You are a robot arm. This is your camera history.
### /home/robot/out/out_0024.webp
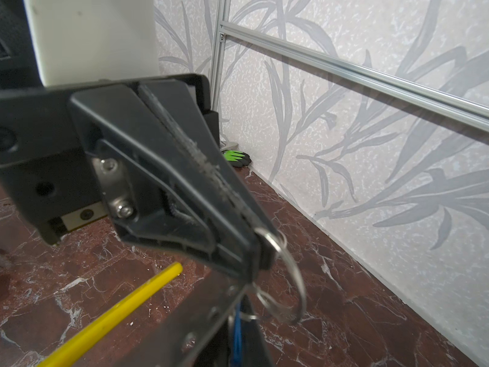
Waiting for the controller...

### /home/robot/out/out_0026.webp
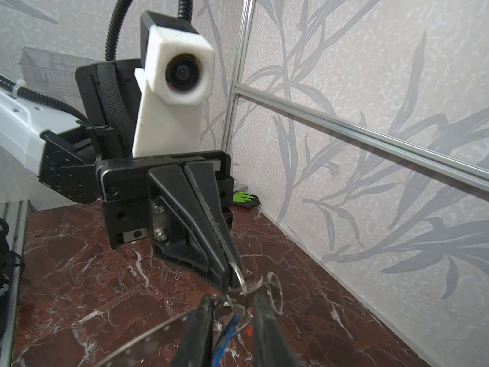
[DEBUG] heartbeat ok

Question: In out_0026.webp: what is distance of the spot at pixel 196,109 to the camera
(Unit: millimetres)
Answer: 150 mm.

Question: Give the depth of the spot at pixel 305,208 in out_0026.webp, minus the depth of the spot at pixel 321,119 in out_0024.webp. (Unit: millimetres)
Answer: 128 mm.

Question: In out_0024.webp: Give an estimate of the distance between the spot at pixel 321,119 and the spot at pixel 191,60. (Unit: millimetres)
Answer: 514 mm.

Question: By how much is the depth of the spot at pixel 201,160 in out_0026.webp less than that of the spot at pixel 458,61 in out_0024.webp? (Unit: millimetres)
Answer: 243 mm.

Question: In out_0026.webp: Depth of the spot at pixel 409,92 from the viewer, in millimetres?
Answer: 487 mm.

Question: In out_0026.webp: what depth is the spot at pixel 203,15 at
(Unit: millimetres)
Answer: 705 mm.

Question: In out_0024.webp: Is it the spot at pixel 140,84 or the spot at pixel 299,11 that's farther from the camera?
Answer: The spot at pixel 299,11.

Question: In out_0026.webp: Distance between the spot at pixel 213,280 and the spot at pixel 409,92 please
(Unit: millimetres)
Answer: 588 mm.

